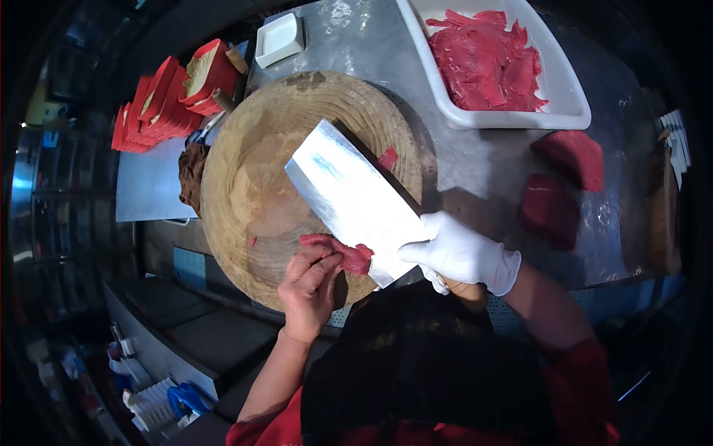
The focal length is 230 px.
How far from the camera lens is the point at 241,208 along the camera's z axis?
1.198 ft

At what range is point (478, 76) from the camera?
28.8 centimetres

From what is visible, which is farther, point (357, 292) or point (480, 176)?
point (480, 176)

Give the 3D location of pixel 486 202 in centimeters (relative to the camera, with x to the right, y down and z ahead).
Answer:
(25.5, -4.1, 36.6)

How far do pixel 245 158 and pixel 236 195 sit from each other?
0.07 m

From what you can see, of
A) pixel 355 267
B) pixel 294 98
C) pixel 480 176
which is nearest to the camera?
pixel 355 267

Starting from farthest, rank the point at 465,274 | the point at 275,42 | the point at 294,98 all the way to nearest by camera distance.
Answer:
1. the point at 275,42
2. the point at 294,98
3. the point at 465,274

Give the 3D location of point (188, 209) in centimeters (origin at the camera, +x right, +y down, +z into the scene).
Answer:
(-45.2, -4.2, 53.0)

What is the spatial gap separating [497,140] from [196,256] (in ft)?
6.36

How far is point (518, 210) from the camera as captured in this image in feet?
1.12

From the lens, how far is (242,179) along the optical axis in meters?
0.36

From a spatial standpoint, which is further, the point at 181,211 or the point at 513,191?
the point at 181,211

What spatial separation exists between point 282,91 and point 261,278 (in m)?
0.32

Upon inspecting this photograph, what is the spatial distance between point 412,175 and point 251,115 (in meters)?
0.30

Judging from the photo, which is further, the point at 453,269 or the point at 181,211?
the point at 181,211

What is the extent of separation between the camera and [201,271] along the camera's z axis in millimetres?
1497

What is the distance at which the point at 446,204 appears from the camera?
0.39 m

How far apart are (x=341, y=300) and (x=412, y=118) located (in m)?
0.35

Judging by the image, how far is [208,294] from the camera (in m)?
1.47

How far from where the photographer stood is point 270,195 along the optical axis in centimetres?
34.8

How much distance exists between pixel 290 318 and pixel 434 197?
312mm

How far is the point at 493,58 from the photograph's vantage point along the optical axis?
0.26 m

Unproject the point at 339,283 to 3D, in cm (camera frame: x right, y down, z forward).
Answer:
(-1.4, 8.6, 32.6)
